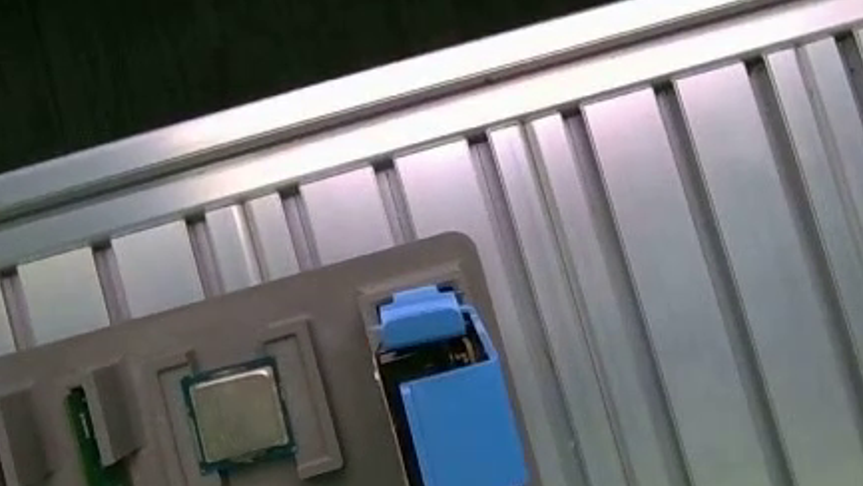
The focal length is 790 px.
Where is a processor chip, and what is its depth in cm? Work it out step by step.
Location: (236, 405)
Edge pixels: (228, 370), (248, 461)
Apparent size = √((248 - 228)² + (461 - 370)²) = 93 px
Physical size ≈ 3.5 cm
Distance from the camera = focal length · physical size / apparent size = 790 · 3.5 / 93 = 29.7 cm
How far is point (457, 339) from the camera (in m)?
0.17
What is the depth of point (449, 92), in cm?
32.5
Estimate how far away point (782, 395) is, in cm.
31.5
